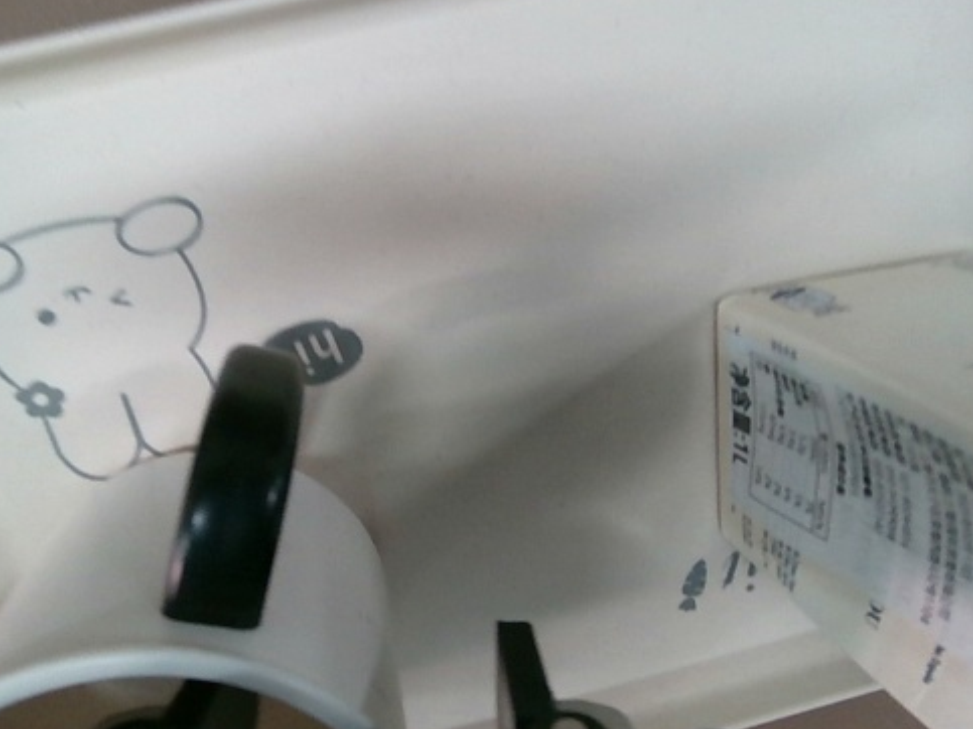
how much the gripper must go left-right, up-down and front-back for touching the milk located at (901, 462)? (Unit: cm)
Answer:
right: 10.3, up: 4.5, back: 0.9
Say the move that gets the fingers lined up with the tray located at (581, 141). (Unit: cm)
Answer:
right: 4.7, up: 11.4
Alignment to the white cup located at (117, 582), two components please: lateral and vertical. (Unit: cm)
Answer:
left: 4.3, up: 2.8
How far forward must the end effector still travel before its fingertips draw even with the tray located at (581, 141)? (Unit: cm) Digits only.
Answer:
3.0
